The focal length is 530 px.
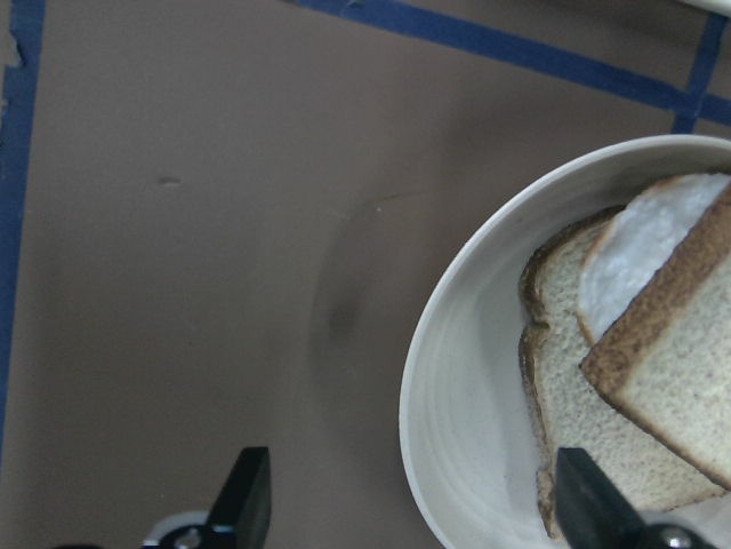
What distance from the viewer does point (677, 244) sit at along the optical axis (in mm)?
193

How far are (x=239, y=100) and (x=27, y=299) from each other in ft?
0.33

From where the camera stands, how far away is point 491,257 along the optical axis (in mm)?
193

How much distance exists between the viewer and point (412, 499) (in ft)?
0.75

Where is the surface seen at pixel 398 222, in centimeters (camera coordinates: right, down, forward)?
(1.0, -1.9, 19.7)

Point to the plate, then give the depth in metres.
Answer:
[457, 400], 0.216 metres

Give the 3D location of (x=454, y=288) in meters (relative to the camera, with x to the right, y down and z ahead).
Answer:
(0.030, 0.005, 0.187)

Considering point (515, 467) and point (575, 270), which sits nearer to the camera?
point (575, 270)

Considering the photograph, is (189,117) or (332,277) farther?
(332,277)

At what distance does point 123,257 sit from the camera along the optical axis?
0.18 metres

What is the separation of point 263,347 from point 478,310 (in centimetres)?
8.3

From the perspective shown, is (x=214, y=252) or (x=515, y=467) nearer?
(x=214, y=252)

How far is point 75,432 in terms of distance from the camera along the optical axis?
0.644ft

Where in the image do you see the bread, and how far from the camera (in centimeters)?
[675, 343], 17.2 centimeters

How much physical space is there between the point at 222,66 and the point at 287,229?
0.190 feet

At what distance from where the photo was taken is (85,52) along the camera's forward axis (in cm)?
16.6

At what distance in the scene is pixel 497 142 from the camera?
19.6cm

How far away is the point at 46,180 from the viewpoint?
0.568ft
